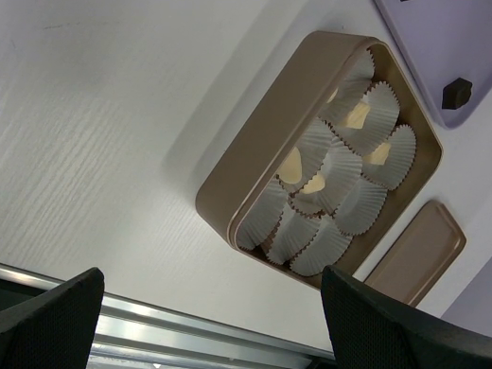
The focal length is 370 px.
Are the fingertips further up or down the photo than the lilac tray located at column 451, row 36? down
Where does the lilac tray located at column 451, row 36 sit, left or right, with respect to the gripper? right
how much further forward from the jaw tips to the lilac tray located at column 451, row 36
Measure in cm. 30.0
